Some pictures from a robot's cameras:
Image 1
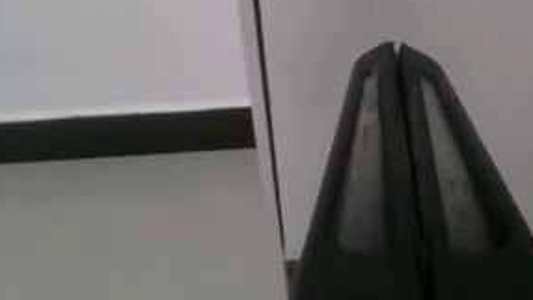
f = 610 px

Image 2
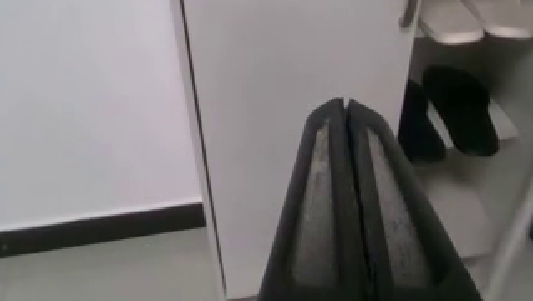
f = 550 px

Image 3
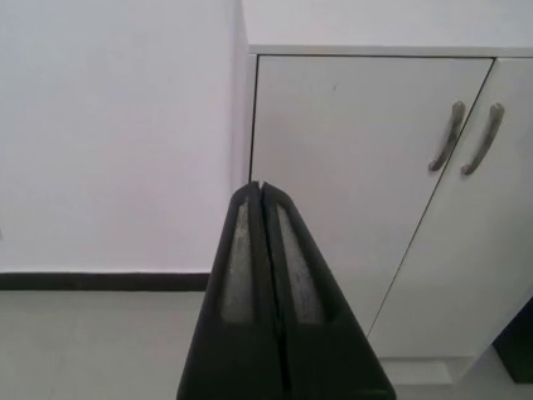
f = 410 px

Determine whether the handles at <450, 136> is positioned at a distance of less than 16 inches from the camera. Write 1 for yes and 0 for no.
0
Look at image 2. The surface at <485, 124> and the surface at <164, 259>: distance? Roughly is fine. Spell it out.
Twenty-six inches
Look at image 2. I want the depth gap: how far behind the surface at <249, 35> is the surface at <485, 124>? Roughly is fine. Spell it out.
Twelve inches
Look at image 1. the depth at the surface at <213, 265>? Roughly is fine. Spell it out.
Twenty-nine inches
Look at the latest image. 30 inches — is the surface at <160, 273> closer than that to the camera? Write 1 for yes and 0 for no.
0
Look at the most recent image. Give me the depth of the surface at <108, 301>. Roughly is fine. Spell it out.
Forty-two inches
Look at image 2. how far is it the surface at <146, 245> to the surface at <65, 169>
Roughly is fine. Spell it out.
Nine inches
